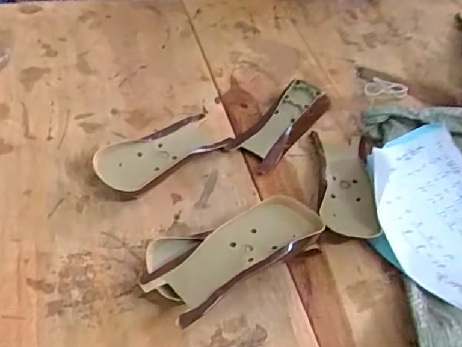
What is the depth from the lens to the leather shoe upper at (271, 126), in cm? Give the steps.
Edges: (257, 171), (329, 100)
True span across the line of sight: about 9.1 cm
Span in the image = sqrt((329 - 257)^2 + (171 - 100)^2) = 101 px
Focal length: about 470 px
Depth = focal length * true span / span in the image = 470 * 9.1 / 101 = 42.3 cm
